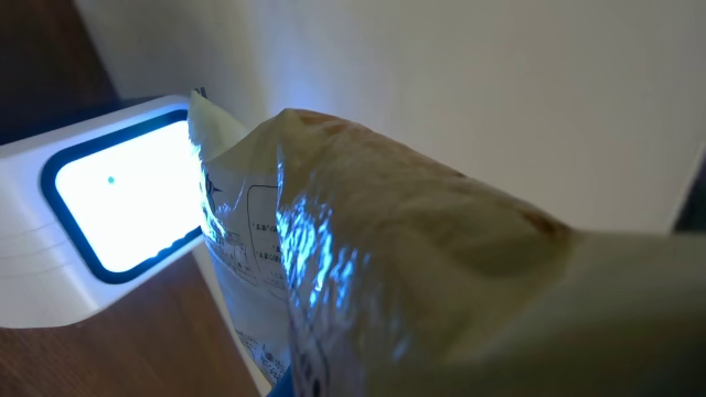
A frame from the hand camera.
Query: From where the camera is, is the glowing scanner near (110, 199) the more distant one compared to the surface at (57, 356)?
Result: No
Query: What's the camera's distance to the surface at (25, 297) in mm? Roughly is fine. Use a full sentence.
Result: In camera coordinates, the surface at (25, 297) has a depth of 163 millimetres.
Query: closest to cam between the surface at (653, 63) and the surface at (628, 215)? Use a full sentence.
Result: Looking at the surface at (653, 63) and the surface at (628, 215), what sits nearer the lens is the surface at (653, 63).
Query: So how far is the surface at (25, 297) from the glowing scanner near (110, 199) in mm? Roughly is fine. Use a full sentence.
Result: The 3D distance between the surface at (25, 297) and the glowing scanner near (110, 199) comes to 56 millimetres.
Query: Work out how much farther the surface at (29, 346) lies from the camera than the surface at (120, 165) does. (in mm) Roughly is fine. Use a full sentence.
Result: The extra depth of the surface at (29, 346) over the surface at (120, 165) is 30 millimetres.
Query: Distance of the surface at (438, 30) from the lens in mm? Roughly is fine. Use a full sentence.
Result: In this image, the depth of the surface at (438, 30) is roughly 199 millimetres.
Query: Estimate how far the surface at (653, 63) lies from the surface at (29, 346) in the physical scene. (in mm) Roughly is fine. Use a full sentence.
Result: The actual distance between the surface at (29, 346) and the surface at (653, 63) is close to 382 millimetres.
